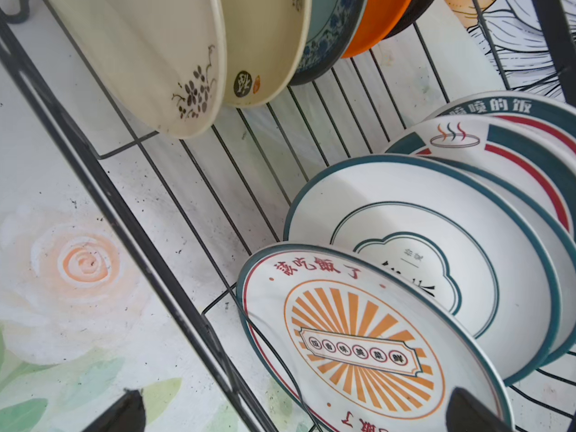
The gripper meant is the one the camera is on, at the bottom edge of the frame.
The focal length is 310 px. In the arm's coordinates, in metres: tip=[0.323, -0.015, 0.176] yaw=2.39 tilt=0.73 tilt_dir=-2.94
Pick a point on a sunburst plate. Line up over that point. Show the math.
Sunburst plate: at (359, 349)
Going straight down, the gripper lands at: (196, 326)
Offset right in the picture ~ 0.083 m
Offset up in the picture ~ -0.006 m
Picture right, in the arm's axes = (cos(yaw), sin(yaw)) = (cos(2.39), sin(2.39)) = (-0.731, 0.683)
Picture up, in the arm's axes = (-sin(yaw), cos(yaw)) = (-0.683, -0.731)
Move = offset right * picture right + offset up * picture up = 0.083 * (-0.731, 0.683) + (-0.006) * (-0.683, -0.731) = (-0.057, 0.061) m
Goal = tip + move = (0.323, -0.015) + (-0.057, 0.061) = (0.266, 0.046) m
Distance to move = sqrt((-0.057)**2 + 0.061**2) = 0.083 m
Lined up before the move (within 0.02 m)? 0.083 >= 0.02, so no
